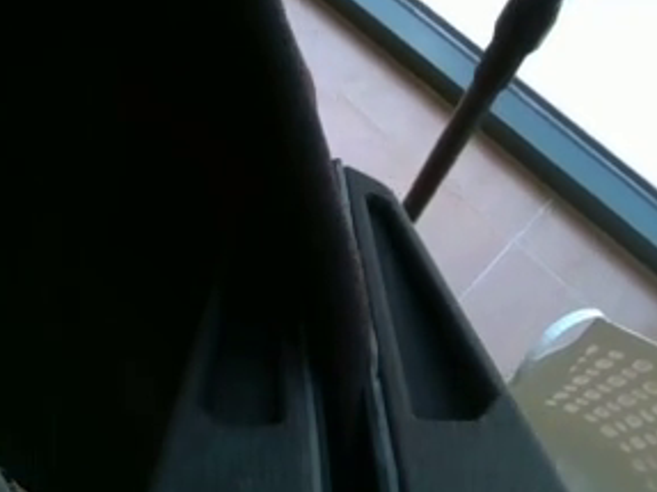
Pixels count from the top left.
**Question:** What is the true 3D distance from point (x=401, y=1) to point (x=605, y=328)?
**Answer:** 0.9 m.

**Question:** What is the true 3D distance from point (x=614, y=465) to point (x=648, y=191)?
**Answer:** 0.5 m.

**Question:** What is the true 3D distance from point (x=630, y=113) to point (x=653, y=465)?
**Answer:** 0.7 m.

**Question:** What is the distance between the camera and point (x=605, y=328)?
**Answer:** 0.9 m.

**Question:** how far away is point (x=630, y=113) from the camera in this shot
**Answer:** 1.4 m.

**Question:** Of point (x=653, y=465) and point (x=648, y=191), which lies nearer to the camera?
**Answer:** Point (x=653, y=465).

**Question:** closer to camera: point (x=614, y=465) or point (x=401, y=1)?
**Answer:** Point (x=614, y=465).

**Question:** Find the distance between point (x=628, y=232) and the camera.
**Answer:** 1.4 m.

